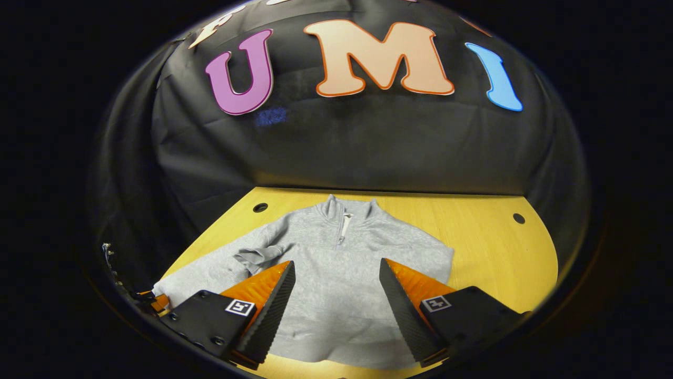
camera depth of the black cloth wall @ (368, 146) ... 46.2cm
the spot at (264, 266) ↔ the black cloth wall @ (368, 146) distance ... 43.6cm
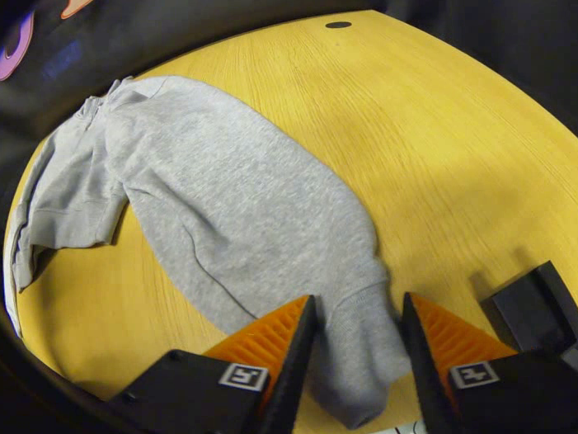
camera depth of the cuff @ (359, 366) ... 12.0cm
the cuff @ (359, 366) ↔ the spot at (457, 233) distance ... 11.9cm
